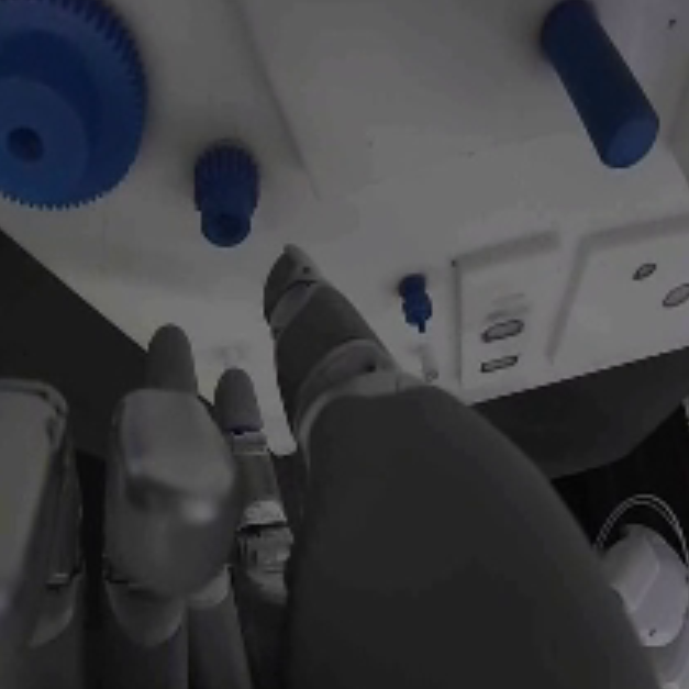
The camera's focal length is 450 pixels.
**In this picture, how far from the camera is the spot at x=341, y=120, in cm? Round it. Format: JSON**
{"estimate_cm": 13}

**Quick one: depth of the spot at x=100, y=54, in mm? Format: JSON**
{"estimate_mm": 96}

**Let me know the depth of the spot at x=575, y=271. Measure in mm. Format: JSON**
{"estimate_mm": 214}

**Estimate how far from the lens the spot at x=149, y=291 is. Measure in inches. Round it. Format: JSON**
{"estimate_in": 7}

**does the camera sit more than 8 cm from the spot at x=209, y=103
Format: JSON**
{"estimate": true}

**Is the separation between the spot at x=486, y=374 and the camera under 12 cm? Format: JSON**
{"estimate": false}

